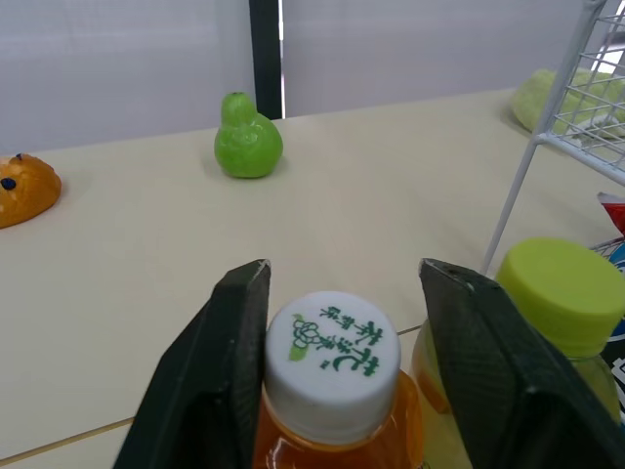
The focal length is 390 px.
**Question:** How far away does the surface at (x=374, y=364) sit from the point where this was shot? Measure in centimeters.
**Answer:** approximately 7.9 cm

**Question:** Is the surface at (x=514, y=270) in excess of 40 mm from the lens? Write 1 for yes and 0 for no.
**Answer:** 1

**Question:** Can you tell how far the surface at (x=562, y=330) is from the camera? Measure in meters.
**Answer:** approximately 0.086 m

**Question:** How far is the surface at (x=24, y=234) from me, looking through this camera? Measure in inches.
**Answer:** approximately 13.9 in

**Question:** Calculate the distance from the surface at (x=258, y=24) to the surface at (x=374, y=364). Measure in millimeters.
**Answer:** approximately 641 mm

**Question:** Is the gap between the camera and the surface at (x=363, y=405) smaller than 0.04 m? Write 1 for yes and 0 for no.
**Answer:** 0

